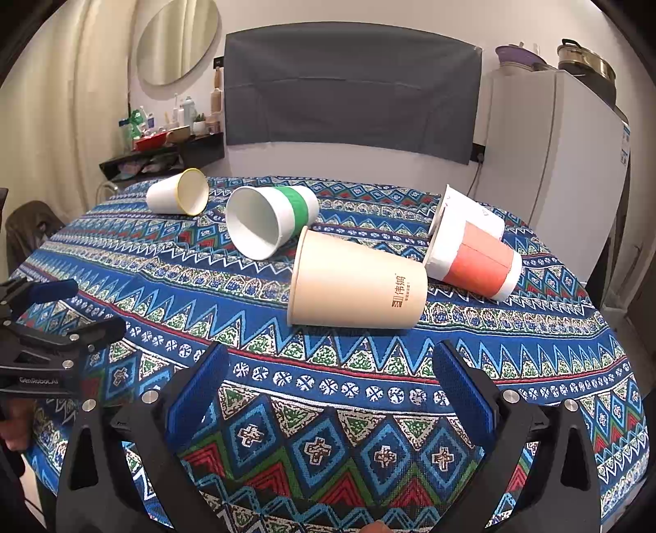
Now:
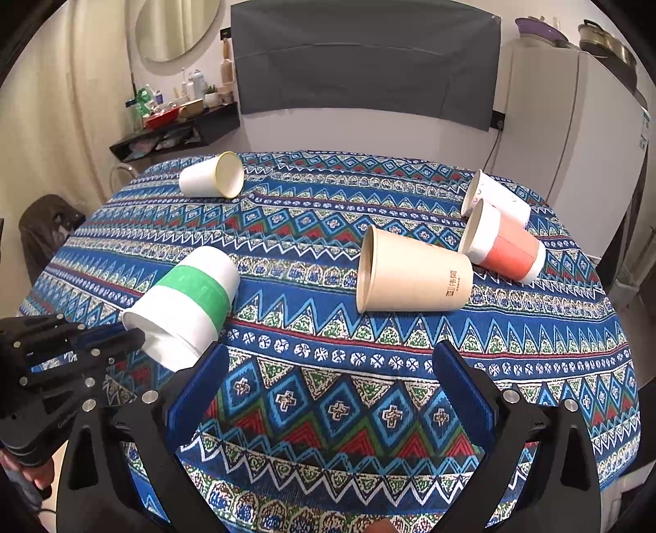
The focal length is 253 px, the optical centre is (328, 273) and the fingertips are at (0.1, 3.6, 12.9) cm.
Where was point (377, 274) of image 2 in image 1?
[302, 276]
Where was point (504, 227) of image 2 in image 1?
[469, 234]
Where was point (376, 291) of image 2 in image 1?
[302, 299]
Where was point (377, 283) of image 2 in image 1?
[303, 289]
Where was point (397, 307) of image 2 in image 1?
[333, 320]
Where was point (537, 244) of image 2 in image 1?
[511, 253]
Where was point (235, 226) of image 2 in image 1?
[188, 240]
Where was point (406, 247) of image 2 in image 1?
[343, 249]
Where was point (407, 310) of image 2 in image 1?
[347, 325]
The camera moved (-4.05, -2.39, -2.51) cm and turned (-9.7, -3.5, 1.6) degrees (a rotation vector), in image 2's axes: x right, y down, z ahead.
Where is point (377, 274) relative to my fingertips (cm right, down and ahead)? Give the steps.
Match in image 1: (302, 276)
Lens distortion: small
Corrected for the turn = (302, 276) rotated by (9.7, 3.5, -1.6) degrees = (317, 233)
Parallax in x = 317 − 377 = -60 px
Pixels from centre = 317 − 328 = -11 px
Depth = (focal length × move right − pixels from centre × move ahead) / parallax = (253 × (-4.05) − (-11) × (-2.51)) / (-60) = (-1024.65 − 27.61) / (-60) = -1052.26 / (-60) = 17.5 cm
Right of the camera = (x − centre x) × depth / focal length = (377 − 328) × 17.5 / 253 = 3.4 cm
Down from the camera = (y − centre y) × depth / focal length = (274 − 273) × 17.5 / 253 = 0.1 cm
Offset = (right, down, depth) − fingertips = (3.4, 0.1, 17.5) − (0.1, 3.6, 12.9) = (3.3, -3.5, 4.6) cm
Between the fingers? no
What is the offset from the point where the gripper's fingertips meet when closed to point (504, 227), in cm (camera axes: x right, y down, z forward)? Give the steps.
Match in image 1: (469, 234)
Lens distortion: too large to triangulate
Depth ≈ 20.5 cm
Right of the camera ≈ 17.5 cm
Down from the camera ≈ -4.6 cm
Offset = (right, down, depth) − fingertips = (17.5, -4.6, 20.5) − (0.1, 3.6, 12.9) = (17.4, -8.2, 7.6) cm
Between the fingers? no
